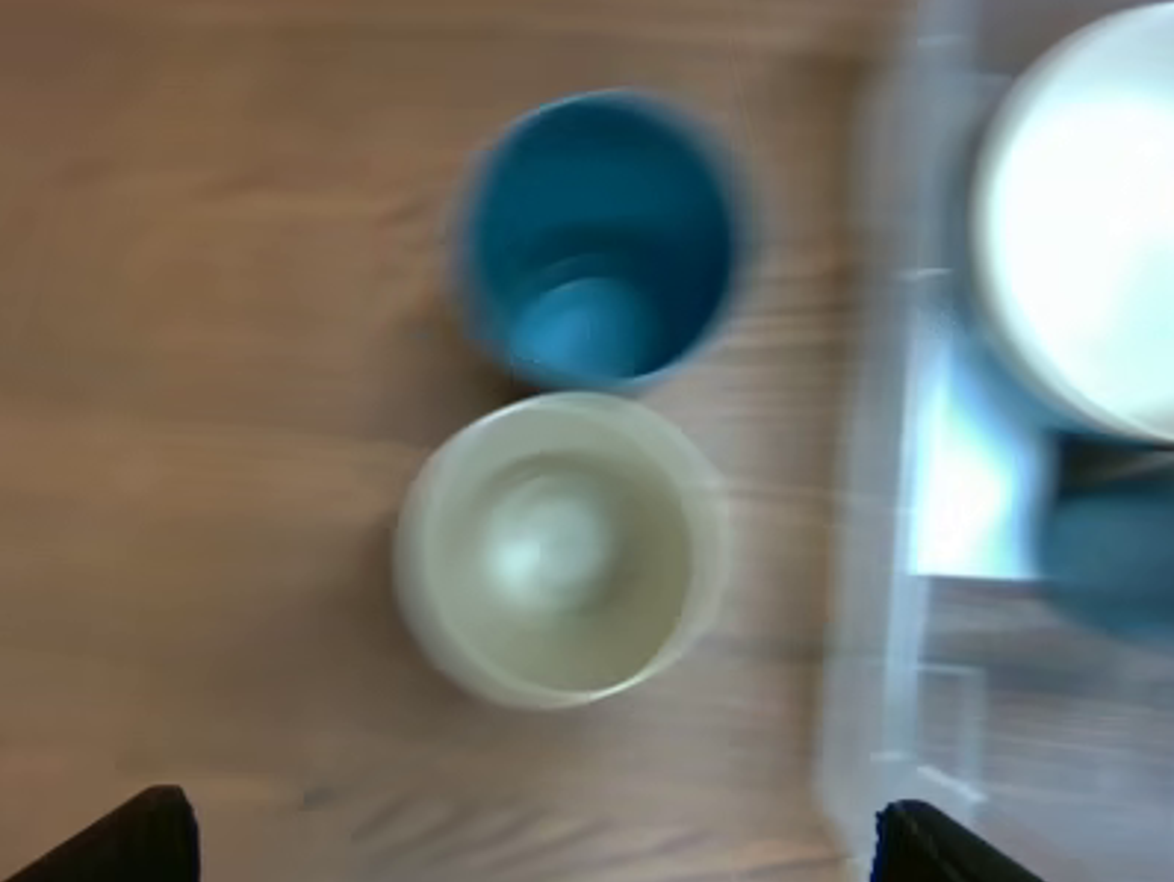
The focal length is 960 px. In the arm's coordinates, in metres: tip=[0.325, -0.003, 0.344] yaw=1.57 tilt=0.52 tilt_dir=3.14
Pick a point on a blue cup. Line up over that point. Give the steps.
Blue cup: pixel (603, 222)
Spot straight below the gripper: (539, 639)
Error right in the picture: about 0.024 m
Error up in the picture: about 0.163 m
Picture right, in the arm's axes = (cos(yaw), sin(yaw)) = (cos(1.57), sin(1.57)) = (0.001, 1.000)
Picture up, in the arm's axes = (-sin(yaw), cos(yaw)) = (-1.000, 0.001)
Move = error right * picture right + error up * picture up = 0.024 * (0.001, 1.000) + 0.163 * (-1.000, 0.001) = (-0.163, 0.024) m
Target = tip + move = (0.325, -0.003) + (-0.163, 0.024) = (0.162, 0.021) m
Length of the move = sqrt((-0.163)^2 + 0.024^2) = 0.165 m
Lined up to begin with (within 0.02 m)? 0.165 >= 0.02, so no
